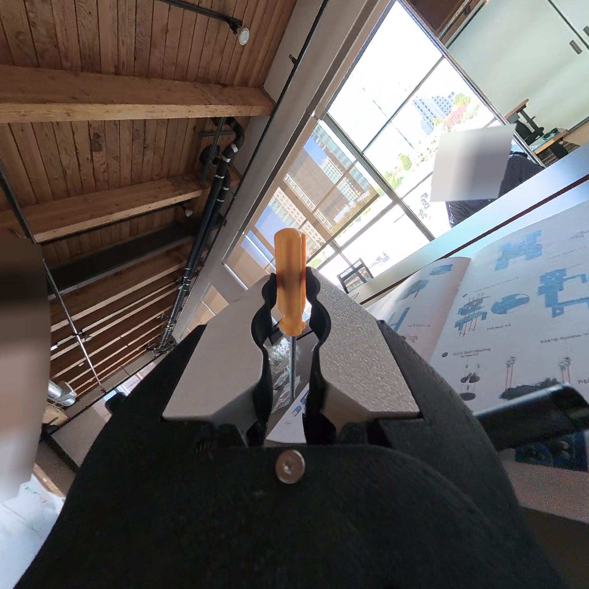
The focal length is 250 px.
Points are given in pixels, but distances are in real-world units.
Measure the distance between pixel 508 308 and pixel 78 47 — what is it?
2830mm

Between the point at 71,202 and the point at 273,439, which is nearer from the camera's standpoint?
the point at 273,439

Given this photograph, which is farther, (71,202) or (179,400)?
(71,202)

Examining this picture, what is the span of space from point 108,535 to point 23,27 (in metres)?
2.68

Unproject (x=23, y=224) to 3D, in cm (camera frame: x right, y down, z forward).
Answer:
(-201.2, -52.0, 183.4)

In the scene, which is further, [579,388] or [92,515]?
[579,388]

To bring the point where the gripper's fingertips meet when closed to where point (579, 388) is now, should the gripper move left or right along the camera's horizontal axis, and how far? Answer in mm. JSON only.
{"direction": "right", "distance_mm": 129}

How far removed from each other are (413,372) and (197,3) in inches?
123.89

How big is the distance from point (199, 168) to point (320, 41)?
6.980ft

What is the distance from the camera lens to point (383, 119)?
2938 mm

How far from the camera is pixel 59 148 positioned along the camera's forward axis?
83.50 inches

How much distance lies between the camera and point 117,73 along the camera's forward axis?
6.512 feet

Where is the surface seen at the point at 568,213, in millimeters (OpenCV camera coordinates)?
(261, -77, 235)

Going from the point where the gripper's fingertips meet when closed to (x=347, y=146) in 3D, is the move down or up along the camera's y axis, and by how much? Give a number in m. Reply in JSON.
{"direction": "up", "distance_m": 1.958}

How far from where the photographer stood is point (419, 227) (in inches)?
128.98

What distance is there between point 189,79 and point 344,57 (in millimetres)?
1621

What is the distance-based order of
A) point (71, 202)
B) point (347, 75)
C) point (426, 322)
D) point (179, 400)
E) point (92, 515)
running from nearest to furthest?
point (92, 515) < point (179, 400) < point (426, 322) < point (71, 202) < point (347, 75)

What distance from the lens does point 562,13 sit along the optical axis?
6.876 ft

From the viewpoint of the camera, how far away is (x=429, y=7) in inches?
82.30

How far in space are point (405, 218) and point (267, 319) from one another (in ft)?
12.27

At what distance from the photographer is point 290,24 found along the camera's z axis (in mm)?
2710

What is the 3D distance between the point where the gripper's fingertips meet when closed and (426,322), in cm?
17.2

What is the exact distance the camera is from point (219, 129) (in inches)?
117.66

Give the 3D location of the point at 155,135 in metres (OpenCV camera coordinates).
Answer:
(-1.509, -1.729, 2.687)

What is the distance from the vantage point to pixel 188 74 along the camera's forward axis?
7.872 feet

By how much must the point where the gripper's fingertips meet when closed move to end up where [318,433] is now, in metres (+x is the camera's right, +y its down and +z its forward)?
(0.023, 0.137, 0.069)

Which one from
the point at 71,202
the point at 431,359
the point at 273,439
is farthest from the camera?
the point at 71,202
